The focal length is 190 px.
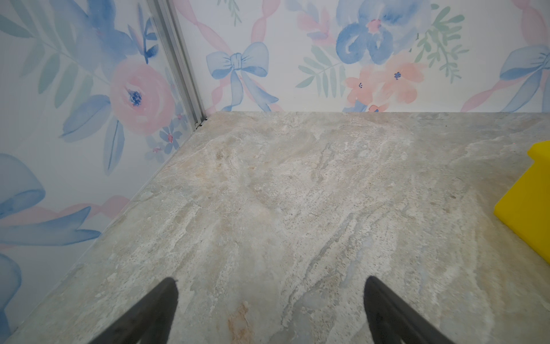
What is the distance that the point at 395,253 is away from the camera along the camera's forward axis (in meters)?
0.19

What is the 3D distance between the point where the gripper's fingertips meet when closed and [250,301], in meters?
0.10

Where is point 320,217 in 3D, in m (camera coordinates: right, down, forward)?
(0.057, 0.047, 0.227)

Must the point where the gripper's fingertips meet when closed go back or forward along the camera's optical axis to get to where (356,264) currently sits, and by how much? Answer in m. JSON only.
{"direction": "forward", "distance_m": 0.090}

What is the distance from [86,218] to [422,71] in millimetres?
615

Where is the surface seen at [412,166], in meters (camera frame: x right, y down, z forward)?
(0.201, -0.011, 0.275)

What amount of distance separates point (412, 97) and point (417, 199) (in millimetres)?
275

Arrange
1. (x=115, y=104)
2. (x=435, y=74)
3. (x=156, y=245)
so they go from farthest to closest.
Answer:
(x=435, y=74) > (x=115, y=104) > (x=156, y=245)

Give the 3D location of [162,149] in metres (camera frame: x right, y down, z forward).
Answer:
(-0.227, -0.049, 0.401)

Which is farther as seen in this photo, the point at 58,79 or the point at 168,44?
the point at 168,44

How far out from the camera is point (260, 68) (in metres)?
0.42

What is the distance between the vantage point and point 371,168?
0.28m

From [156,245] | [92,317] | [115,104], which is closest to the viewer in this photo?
[92,317]

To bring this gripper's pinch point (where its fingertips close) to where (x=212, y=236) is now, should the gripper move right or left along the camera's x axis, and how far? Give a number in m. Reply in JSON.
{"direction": "left", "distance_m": 0.067}

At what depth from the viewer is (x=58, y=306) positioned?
0.18 meters

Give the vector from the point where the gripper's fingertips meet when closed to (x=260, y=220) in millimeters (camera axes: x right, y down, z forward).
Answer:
(-13, 1, 138)

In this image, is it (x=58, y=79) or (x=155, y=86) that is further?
(x=155, y=86)

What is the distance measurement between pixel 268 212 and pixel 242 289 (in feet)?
0.28

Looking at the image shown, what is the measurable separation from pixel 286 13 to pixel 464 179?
1.251ft

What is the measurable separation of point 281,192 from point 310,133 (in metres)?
0.16

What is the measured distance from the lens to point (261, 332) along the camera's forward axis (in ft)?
0.50

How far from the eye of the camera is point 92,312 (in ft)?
0.58

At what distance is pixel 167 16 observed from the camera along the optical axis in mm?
383

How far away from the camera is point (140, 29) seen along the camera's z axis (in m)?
0.35

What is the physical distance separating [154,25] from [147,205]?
13.10 inches

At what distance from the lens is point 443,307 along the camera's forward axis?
6.05 inches
